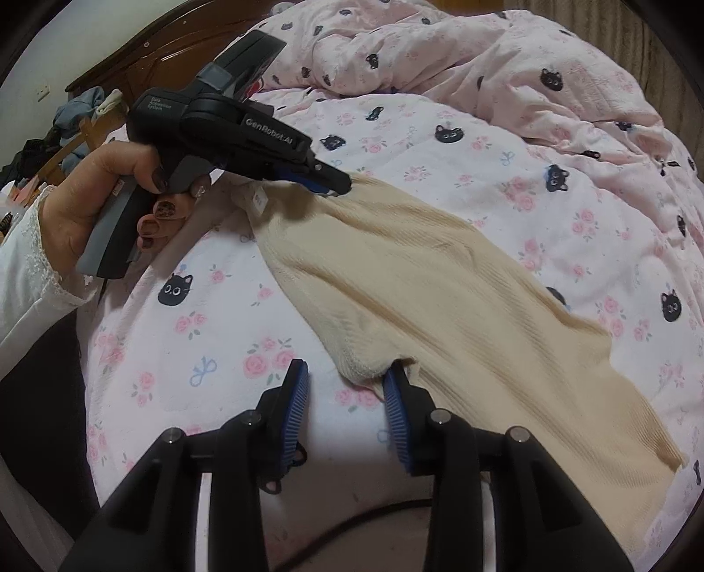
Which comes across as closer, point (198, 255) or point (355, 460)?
point (355, 460)

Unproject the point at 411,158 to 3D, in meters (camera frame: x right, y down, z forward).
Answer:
(0.066, -0.137, 0.240)

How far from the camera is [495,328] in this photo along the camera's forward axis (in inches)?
4.96

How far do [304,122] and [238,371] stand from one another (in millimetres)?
362

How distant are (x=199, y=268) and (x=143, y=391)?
93mm

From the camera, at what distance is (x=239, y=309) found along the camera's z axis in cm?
15.2

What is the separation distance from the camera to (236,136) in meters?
0.13

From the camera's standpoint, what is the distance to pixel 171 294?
0.516 feet

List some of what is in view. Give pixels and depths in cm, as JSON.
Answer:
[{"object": "cat-print duvet", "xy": [506, 145], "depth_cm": 19.8}]

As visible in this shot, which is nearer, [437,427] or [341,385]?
[437,427]

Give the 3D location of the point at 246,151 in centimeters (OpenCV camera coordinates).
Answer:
(-6.3, -9.2, 14.7)

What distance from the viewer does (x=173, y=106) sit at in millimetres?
102

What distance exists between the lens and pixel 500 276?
0.466 ft

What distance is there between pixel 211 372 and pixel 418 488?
0.384 feet

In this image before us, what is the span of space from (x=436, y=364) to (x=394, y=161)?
0.680ft

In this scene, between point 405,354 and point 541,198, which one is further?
point 541,198

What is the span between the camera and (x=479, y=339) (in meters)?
0.12

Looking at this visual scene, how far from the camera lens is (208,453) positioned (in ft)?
0.22
